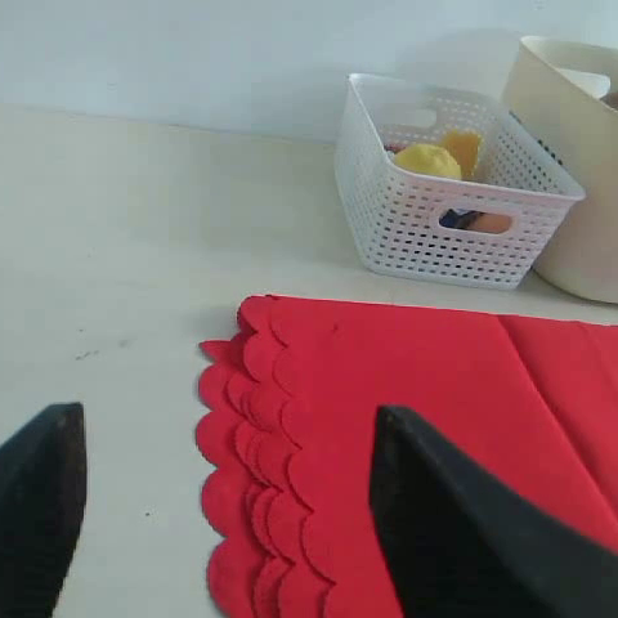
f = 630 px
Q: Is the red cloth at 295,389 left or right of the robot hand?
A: Right, judging by the image.
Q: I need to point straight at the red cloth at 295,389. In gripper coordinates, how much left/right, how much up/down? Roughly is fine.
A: The gripper should go 38 millimeters right and 117 millimeters down.
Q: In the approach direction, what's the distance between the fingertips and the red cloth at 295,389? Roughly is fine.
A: Still 223 millimeters.
